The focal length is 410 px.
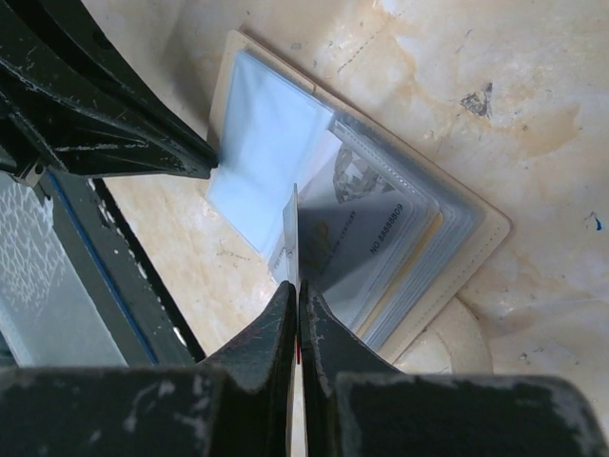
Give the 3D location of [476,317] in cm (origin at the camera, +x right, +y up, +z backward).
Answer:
(7.2, -3.7, -17.1)

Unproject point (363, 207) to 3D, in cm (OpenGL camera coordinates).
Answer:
(2.4, 0.9, -16.7)

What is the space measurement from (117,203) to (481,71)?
0.300m

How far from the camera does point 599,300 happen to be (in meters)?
0.140

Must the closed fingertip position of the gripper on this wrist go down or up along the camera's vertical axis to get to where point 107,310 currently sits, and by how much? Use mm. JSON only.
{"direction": "down", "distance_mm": 60}

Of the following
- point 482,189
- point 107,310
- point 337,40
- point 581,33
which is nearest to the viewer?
point 581,33

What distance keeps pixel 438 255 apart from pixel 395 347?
0.060 metres

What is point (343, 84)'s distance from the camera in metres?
0.181

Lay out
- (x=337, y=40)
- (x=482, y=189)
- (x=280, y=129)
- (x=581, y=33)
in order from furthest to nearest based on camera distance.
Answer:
(x=280, y=129) > (x=337, y=40) > (x=482, y=189) > (x=581, y=33)

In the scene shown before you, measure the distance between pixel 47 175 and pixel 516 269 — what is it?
0.426 metres

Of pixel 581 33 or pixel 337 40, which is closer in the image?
pixel 581 33

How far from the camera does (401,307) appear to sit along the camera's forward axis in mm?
170

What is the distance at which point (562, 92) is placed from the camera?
13.1 centimetres

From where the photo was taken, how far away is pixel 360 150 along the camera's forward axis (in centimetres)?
16.4

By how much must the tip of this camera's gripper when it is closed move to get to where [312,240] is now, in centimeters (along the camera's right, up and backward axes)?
(0.6, 1.6, -4.1)

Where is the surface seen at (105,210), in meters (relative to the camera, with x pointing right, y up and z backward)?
(-0.174, 0.015, -0.361)

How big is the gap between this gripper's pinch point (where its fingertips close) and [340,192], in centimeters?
4.7

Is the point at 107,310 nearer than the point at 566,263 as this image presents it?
No

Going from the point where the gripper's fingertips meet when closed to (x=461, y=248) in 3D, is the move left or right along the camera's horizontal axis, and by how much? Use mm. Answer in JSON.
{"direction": "right", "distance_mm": 65}

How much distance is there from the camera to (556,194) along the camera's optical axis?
0.140 m

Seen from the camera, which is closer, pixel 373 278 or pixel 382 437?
pixel 382 437

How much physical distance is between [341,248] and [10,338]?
0.781m

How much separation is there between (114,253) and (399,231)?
301 mm

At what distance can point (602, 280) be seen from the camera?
13.8 centimetres

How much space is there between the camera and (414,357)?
0.196m

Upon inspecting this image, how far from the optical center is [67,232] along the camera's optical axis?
415 millimetres
